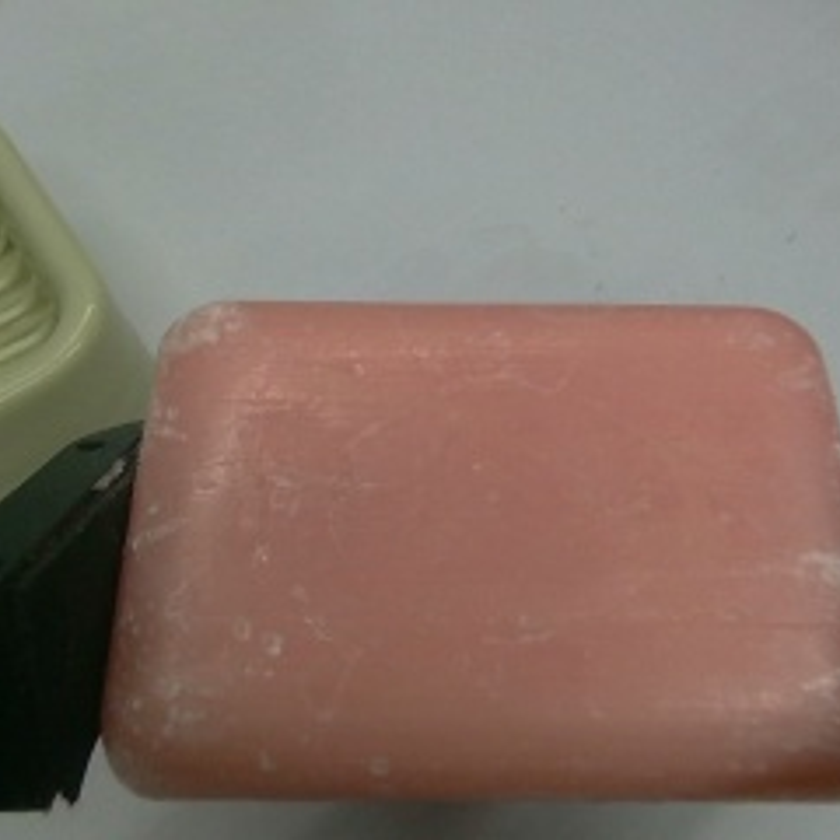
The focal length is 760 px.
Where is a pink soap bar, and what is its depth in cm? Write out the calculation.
Pixel: (502, 586)
Endpoints: (507, 309), (507, 796)
Span in pixels = 796 - 309 = 487 px
Real span ≈ 4.8 cm
Depth = focal length × real span / span in pixels = 760 × 4.8 / 487 = 7.5 cm
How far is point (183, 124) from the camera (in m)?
0.21
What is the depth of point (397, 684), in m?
0.07
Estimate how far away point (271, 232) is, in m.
0.19
